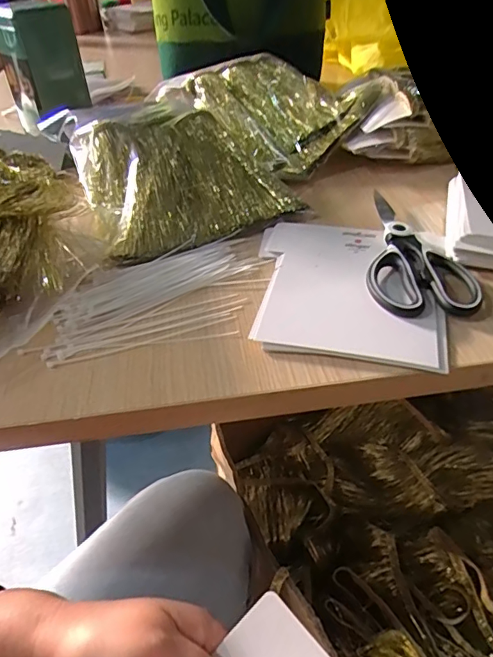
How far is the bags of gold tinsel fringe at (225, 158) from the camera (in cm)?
57.0
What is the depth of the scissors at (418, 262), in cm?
43.4
